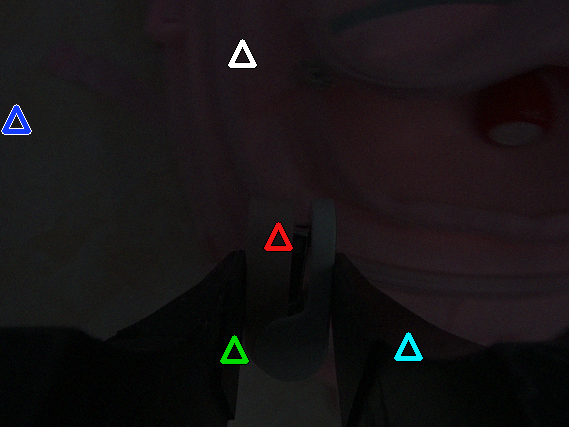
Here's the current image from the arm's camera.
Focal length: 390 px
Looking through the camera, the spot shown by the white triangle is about 182 mm away.
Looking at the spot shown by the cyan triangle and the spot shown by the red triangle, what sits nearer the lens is the spot shown by the cyan triangle.
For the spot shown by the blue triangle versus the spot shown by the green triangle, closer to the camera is the spot shown by the green triangle.
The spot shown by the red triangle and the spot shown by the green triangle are 38 mm apart.
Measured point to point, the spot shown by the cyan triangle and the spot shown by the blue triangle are 315 mm apart.
